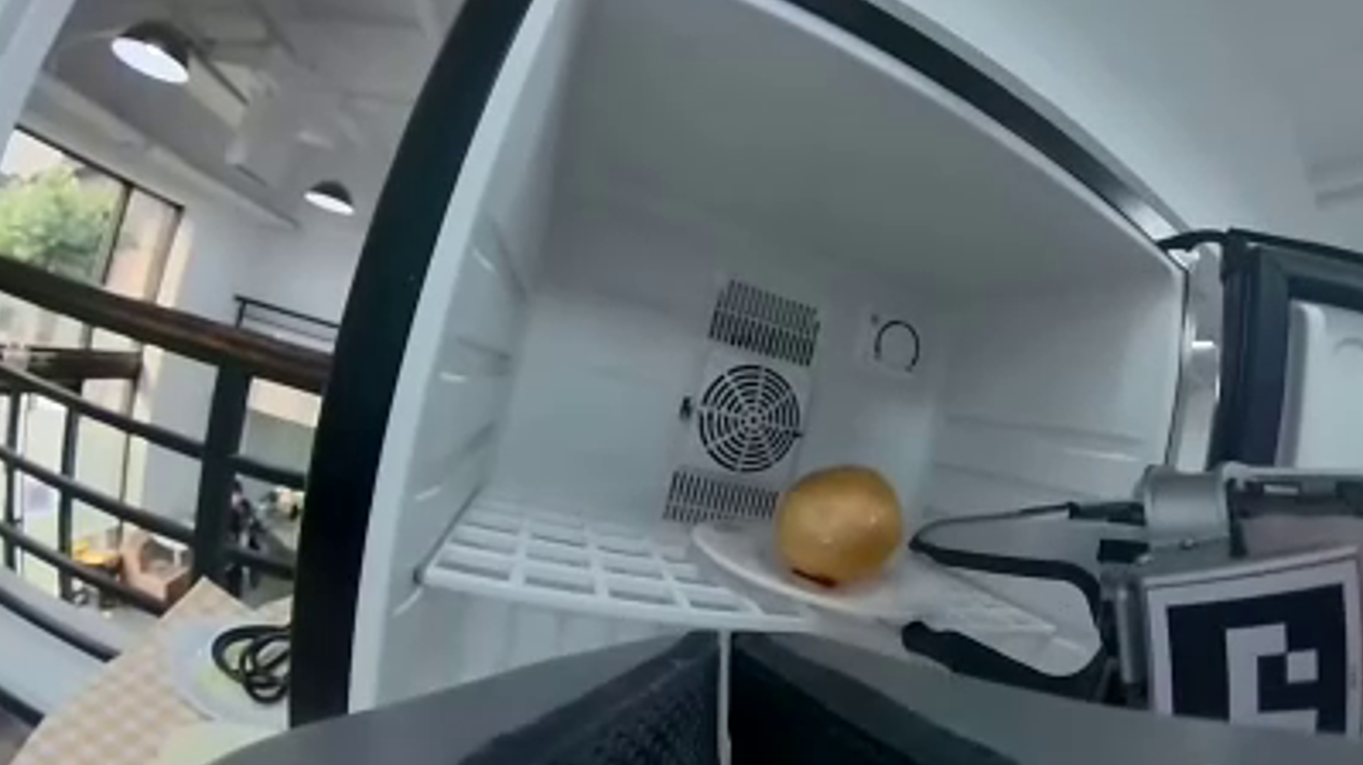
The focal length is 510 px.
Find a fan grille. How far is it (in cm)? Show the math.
Position in the image: (746, 421)
Endpoints: (710, 457), (787, 380)
Size in pixels = √((787 − 710)² + (457 − 380)²) = 109 px
True size ≈ 8.5 cm
Depth = focal length × true size ÷ size in pixels = 510 × 8.5 ÷ 109 = 39.8 cm
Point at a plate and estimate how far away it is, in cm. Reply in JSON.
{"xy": [753, 565], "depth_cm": 26.6}
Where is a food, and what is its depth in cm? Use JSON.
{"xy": [838, 527], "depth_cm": 25.7}
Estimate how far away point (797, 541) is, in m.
0.26
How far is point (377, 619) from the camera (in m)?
0.13
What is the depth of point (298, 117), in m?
3.16
